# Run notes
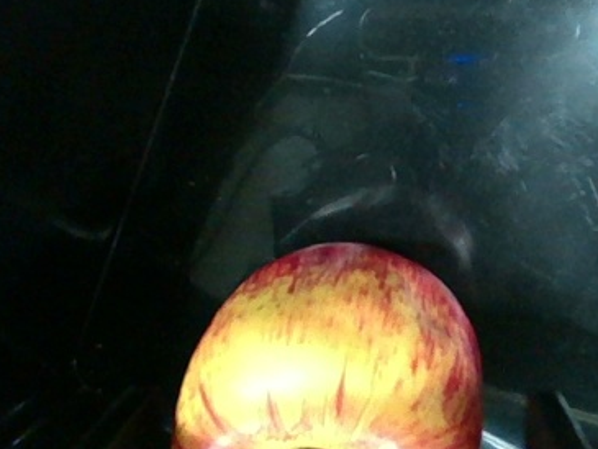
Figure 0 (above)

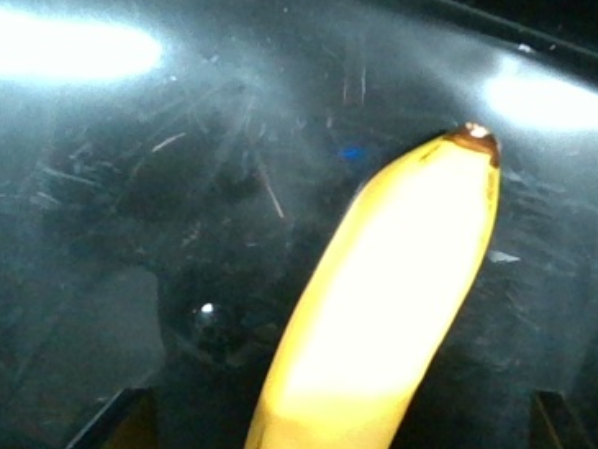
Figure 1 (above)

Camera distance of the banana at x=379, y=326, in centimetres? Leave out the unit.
15.0

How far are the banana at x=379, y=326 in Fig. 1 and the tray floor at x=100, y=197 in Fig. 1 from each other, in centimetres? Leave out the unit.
9.2

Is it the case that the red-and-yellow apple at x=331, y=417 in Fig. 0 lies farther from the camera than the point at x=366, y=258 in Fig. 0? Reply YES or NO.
NO

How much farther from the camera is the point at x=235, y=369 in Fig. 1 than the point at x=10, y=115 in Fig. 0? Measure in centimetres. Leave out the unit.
6.1

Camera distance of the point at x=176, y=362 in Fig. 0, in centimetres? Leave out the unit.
21.0

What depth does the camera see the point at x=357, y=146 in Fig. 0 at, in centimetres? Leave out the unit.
17.4

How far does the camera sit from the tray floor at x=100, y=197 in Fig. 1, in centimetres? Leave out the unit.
19.2

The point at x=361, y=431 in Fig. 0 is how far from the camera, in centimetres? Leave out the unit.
11.8

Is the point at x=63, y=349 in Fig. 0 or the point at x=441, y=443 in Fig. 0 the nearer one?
point at x=441, y=443 in Fig. 0

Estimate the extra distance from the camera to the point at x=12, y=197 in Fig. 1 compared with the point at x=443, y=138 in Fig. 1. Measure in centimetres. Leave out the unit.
4.0

